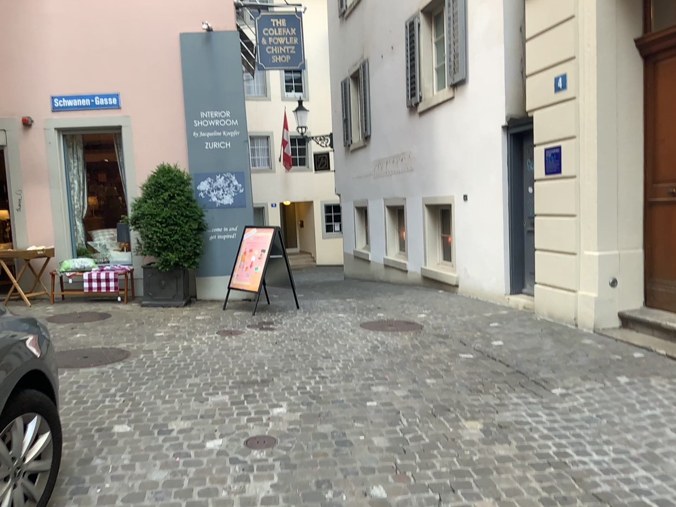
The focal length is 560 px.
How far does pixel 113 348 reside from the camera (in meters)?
4.76

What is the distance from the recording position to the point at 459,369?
14.1 ft

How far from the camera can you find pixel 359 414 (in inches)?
134

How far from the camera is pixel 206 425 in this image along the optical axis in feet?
10.6

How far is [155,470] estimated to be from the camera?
2723 millimetres

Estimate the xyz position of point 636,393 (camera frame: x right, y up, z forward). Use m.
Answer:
(2.04, -0.94, 3.76)

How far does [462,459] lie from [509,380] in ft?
4.40

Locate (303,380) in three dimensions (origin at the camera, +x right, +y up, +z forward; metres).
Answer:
(-0.21, -0.91, 4.03)

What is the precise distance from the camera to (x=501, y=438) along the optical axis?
3.11 m

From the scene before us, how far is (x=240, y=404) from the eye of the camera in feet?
11.7

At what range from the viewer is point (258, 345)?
16.1 ft

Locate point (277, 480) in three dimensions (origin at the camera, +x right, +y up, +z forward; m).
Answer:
(-0.26, -1.07, 2.64)

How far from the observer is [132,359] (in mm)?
4480

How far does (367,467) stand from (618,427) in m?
1.57
